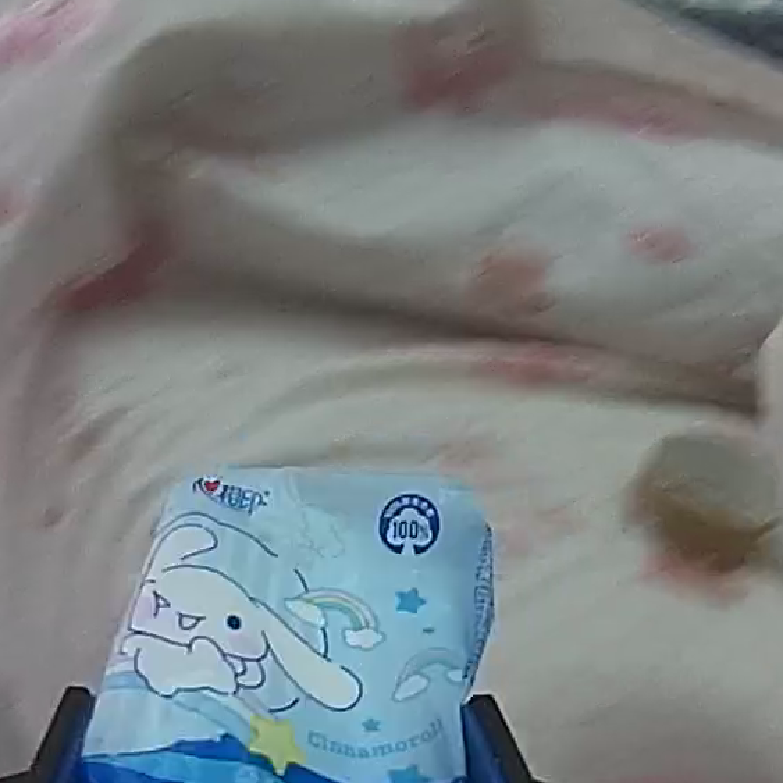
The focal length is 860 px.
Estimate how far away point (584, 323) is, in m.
0.30
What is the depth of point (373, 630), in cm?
12.9
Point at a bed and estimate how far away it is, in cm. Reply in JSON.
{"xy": [563, 465], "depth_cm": 26.0}
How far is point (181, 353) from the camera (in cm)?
30.6
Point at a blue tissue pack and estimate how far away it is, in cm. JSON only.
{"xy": [299, 687], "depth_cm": 11.7}
